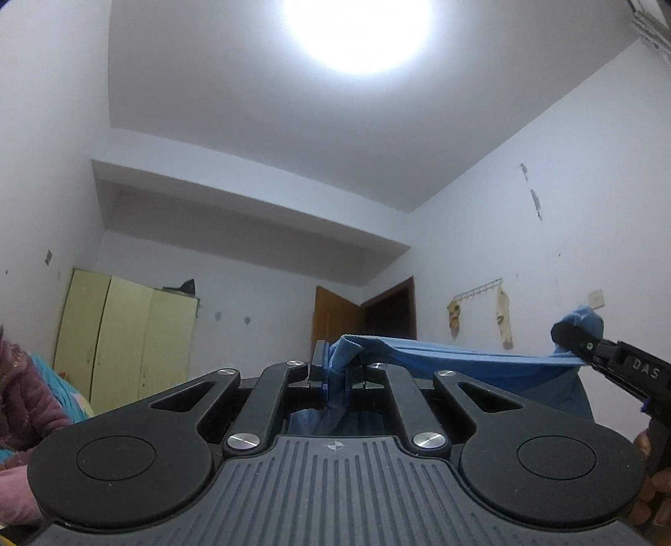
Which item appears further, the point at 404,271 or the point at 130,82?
the point at 404,271

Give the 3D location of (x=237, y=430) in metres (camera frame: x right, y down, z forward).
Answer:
(-0.024, 0.036, 0.066)

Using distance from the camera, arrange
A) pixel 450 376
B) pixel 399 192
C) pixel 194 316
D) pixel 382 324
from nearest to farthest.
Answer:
1. pixel 450 376
2. pixel 194 316
3. pixel 399 192
4. pixel 382 324

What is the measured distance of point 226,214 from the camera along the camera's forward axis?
282.3 centimetres

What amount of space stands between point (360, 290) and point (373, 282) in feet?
0.810

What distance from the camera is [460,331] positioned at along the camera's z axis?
6.258 ft

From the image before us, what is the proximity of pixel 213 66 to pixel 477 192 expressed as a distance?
6.240 ft

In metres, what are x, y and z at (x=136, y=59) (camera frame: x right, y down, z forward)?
(-1.216, -1.315, 1.252)

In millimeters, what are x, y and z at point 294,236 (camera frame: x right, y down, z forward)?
(-432, -411, 3090)

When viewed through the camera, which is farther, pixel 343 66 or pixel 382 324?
pixel 382 324

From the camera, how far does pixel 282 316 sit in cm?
279.4

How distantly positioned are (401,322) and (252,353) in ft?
4.201

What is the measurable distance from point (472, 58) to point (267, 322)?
2534 mm

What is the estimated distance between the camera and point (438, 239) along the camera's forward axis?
2.301 m

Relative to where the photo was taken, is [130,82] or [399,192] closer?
[130,82]

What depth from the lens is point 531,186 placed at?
1.569 meters

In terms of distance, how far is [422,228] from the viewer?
2531mm

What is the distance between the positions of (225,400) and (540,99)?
2.204m

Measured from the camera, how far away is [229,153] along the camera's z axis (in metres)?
2.086

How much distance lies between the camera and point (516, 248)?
5.304 feet

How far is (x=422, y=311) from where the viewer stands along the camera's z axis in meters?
2.302

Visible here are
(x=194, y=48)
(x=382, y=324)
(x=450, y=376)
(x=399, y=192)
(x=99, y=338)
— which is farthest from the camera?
(x=382, y=324)

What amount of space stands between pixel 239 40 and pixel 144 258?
6.406 feet
